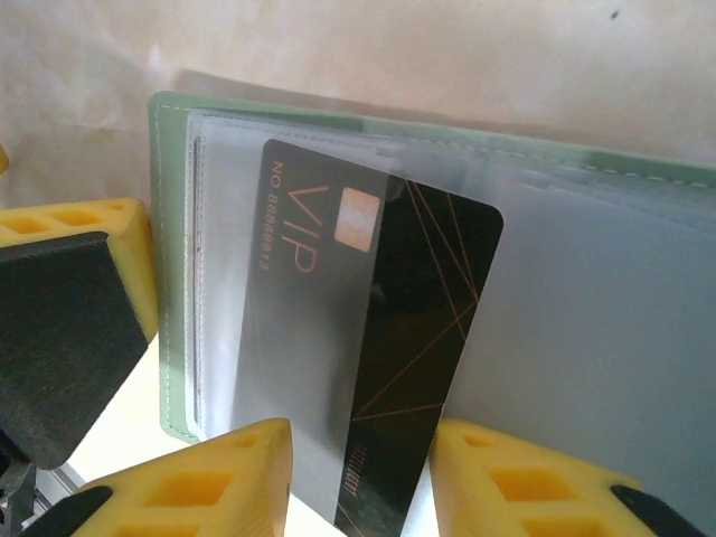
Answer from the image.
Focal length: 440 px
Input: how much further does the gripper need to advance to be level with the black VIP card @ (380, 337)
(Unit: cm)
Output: Approximately 1.1 cm.
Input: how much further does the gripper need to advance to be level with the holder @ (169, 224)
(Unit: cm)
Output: Approximately 4.6 cm.
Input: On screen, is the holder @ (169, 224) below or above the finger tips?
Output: Above.
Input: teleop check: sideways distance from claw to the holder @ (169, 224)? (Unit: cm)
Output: 5.2 cm to the left.
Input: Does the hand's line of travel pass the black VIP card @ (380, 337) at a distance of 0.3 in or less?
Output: No.
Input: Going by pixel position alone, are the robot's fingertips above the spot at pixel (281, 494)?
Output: Yes.
